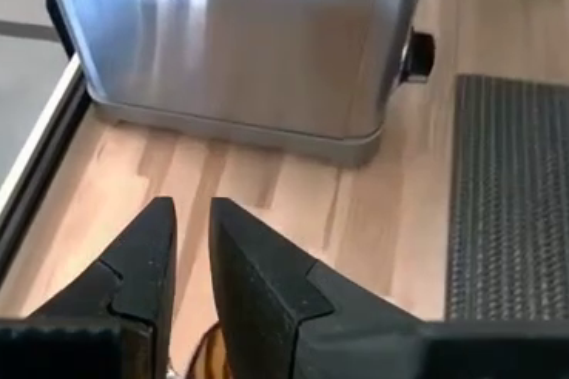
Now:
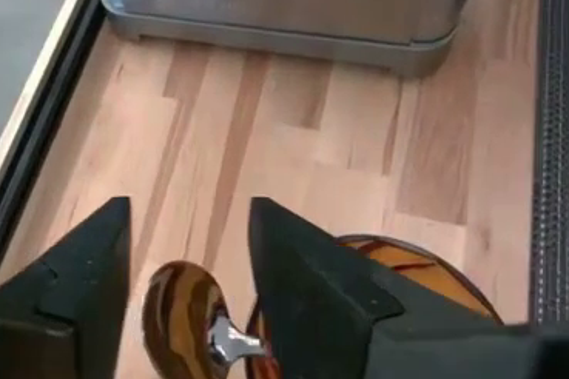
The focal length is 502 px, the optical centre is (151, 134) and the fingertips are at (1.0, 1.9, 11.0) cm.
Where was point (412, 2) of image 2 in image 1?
[343, 105]
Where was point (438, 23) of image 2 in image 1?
[366, 123]
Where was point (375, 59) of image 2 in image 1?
[317, 150]
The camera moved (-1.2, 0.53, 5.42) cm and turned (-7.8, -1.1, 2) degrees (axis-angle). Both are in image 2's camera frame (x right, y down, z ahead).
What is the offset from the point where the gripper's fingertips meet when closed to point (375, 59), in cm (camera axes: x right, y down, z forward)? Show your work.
Match in image 1: (317, 150)
Lens distortion: small
Without the rotation = (317, 150) rotated by (7.8, 1.1, -2) degrees = (328, 75)
Shift in x = 328 - 375 = -47 px
Pixels from centre = 328 - 151 = 177 px
Depth = (focal length * move right - pixels from centre * move ahead) / shift = (502 * (-1.2) - 177 * 5.42) / (-47) = (-602.4 - 959.34) / (-47) = -1561.74 / (-47) = 33.2 cm
Right of the camera ~ 15.0 cm
Down from the camera ~ -5.0 cm
From the fingertips = (right, down, depth) - fingertips = (15.0, -5.0, 33.2) - (1.0, 1.9, 11.0) = (14.0, -6.9, 22.2) cm
Would closing now pinch that exact spot? no
